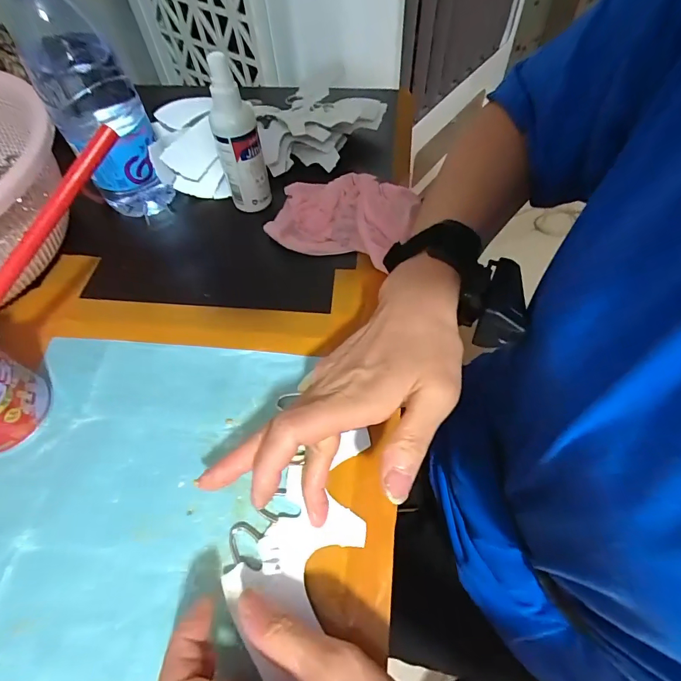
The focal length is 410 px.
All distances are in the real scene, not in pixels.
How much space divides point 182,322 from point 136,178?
0.491ft

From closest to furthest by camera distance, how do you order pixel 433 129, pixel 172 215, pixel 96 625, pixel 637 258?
pixel 637 258 → pixel 96 625 → pixel 172 215 → pixel 433 129

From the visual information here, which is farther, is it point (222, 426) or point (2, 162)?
point (2, 162)

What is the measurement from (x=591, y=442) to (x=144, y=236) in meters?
0.419

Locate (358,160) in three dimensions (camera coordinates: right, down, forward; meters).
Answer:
(0.022, -0.225, 0.505)

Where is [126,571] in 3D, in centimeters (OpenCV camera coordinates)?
(-13.1, 14.1, 24.8)

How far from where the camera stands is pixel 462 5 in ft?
2.300

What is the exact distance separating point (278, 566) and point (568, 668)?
28.3 centimetres

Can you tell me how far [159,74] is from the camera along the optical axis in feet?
2.833

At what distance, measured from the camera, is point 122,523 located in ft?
0.857

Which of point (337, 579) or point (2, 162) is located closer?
point (337, 579)

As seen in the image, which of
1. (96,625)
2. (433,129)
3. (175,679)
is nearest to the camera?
(175,679)

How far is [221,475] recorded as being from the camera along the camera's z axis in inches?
9.15

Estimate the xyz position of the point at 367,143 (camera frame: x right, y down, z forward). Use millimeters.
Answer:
(31, -231, 474)

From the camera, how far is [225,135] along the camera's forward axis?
34.1 cm

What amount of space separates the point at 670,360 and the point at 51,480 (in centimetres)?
36.2

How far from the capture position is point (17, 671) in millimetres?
225

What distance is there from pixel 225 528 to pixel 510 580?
0.254 metres

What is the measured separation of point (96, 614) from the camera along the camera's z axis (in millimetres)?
237

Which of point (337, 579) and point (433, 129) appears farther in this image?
point (433, 129)

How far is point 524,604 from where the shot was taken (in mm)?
344

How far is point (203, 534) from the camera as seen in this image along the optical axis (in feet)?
0.841

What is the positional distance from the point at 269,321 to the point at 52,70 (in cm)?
24.7
